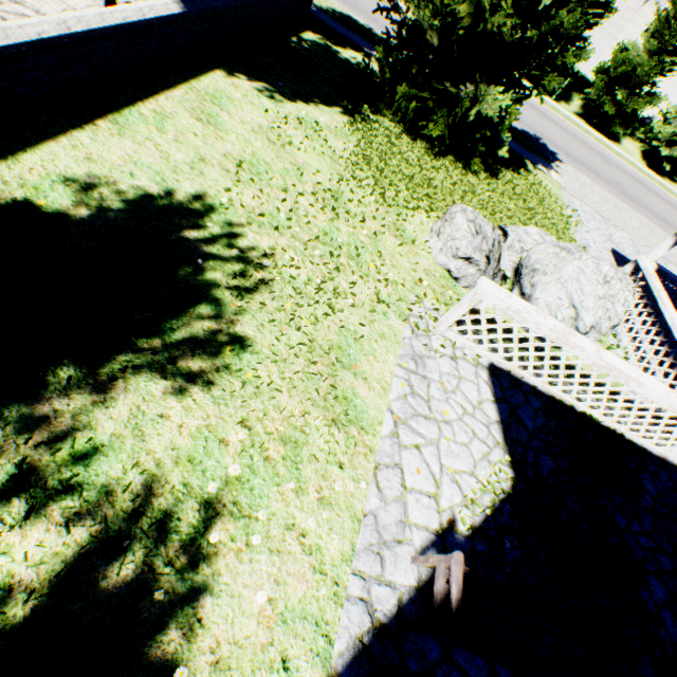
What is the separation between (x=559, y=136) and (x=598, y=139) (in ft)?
24.7

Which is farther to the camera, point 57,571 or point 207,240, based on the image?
point 207,240

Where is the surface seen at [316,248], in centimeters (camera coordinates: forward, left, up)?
(535, 34, 143)

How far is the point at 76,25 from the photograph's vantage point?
4.52 m

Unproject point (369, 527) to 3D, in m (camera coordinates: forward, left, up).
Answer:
(3.41, -0.31, -1.90)

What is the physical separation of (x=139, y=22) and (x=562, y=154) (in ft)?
57.7

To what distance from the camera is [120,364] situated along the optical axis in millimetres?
3277

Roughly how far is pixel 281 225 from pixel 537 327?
4.08m

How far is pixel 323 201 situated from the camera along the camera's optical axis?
608 centimetres

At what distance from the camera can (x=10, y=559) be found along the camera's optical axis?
2332 millimetres

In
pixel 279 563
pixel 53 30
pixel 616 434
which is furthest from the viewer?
pixel 616 434

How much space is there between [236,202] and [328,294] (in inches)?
79.6

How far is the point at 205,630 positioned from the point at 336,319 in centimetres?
342

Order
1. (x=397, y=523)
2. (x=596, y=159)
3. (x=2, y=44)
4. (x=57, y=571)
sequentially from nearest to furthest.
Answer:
(x=57, y=571) < (x=397, y=523) < (x=2, y=44) < (x=596, y=159)

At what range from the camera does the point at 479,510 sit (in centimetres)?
403

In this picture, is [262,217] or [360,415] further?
[262,217]

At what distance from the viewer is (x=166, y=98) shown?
19.1 feet

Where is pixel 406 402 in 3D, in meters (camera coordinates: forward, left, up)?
(4.44, -0.90, -0.84)

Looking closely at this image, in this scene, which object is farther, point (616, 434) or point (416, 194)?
point (416, 194)

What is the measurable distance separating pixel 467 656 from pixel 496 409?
293 cm

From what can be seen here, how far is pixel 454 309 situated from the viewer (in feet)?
16.7

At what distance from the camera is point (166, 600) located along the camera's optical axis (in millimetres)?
2539

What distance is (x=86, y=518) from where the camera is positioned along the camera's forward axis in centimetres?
260
